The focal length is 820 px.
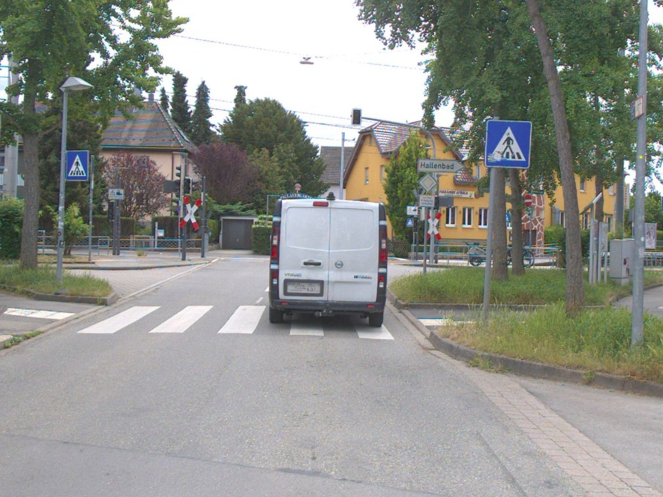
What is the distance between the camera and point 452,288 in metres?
16.3

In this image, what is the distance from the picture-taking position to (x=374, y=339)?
11.7 meters

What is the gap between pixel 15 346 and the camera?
10545mm

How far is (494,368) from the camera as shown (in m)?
9.35

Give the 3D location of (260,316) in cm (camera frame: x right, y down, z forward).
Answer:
(-121, 109, 1403)

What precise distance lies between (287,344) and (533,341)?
321 cm

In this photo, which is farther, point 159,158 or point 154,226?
point 159,158

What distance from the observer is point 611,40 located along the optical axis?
18.6 m

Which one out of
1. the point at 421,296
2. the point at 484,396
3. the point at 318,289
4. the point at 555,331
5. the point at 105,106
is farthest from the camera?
the point at 105,106

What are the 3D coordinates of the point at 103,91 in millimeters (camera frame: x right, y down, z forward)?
(-5525, -3626, 20013)

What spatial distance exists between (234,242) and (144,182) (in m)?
8.10

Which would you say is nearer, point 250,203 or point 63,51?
point 63,51

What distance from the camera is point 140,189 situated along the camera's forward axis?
66531 millimetres

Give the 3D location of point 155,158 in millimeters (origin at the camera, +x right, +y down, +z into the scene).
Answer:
(-14137, -6861, 66462)

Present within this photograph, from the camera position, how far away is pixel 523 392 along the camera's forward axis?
316 inches

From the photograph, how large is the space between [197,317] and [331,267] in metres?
2.84

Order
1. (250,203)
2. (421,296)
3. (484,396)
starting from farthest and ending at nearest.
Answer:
(250,203) → (421,296) → (484,396)

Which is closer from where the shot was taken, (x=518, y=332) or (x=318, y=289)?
(x=518, y=332)

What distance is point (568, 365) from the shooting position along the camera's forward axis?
881cm

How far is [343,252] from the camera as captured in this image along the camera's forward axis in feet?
40.5

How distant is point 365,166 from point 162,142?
1697 centimetres

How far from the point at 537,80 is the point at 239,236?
45256 mm

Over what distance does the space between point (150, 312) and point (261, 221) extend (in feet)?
152
